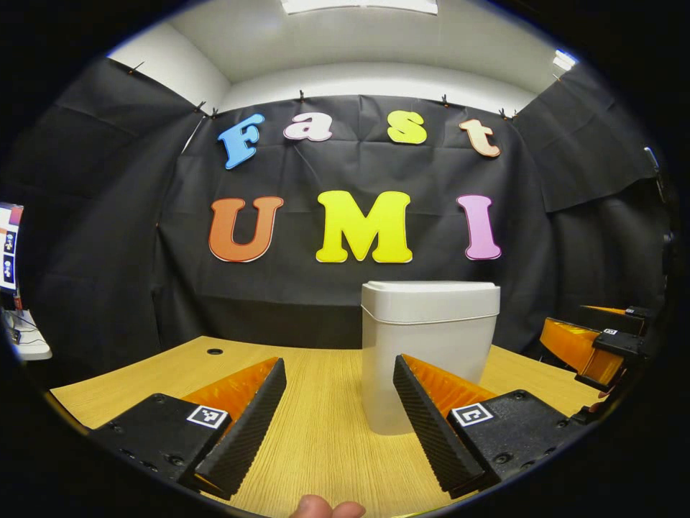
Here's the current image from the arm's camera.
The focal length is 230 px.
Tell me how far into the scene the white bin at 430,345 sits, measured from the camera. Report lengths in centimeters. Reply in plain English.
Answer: Looks like 23.9 centimetres.
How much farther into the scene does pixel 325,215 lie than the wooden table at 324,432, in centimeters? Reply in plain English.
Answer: It's 52.5 centimetres farther away.
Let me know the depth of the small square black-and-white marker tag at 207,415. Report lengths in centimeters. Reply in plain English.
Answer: 5.8 centimetres from the camera.
